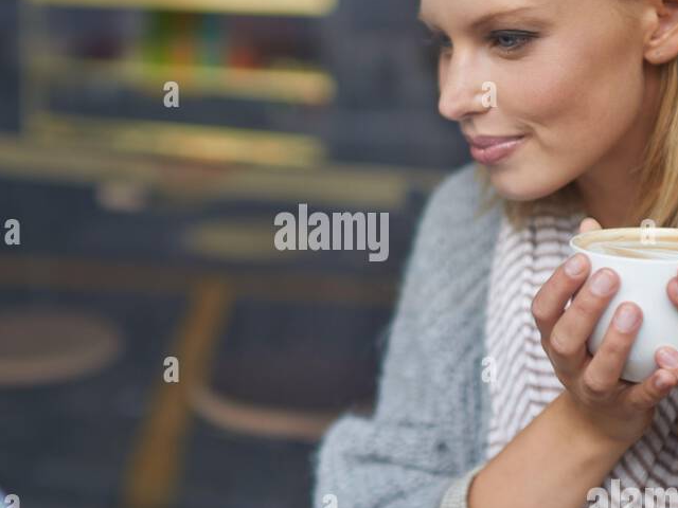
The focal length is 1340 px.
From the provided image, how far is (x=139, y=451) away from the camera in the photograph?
3374 mm

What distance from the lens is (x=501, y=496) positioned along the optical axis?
989mm

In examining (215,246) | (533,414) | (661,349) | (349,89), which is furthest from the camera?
(349,89)

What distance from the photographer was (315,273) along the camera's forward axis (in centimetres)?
382

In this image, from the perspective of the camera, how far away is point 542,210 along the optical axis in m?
1.09

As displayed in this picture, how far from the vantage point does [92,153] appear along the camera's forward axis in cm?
355

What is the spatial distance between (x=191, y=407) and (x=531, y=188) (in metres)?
2.48

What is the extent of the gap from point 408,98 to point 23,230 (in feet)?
4.51

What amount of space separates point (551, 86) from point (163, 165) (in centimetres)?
268

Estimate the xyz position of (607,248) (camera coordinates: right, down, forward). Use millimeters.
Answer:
(169, -4, 843)

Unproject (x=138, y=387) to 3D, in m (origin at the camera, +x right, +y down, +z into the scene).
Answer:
(-0.57, 0.38, 3.80)

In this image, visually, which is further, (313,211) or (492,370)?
(313,211)

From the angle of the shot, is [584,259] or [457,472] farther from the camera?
[457,472]

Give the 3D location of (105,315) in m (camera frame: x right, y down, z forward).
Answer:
(-0.71, 0.19, 4.08)

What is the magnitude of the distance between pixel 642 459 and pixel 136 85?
14.6ft

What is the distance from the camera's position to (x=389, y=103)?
4.72 meters

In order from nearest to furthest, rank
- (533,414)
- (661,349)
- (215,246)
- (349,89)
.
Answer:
1. (661,349)
2. (533,414)
3. (215,246)
4. (349,89)

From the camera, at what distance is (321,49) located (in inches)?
193

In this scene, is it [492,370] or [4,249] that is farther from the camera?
[4,249]

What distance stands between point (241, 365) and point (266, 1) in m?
2.73

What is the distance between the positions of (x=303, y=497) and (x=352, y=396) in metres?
1.10

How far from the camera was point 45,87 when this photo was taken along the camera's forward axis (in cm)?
527

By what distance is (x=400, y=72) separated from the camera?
464 centimetres
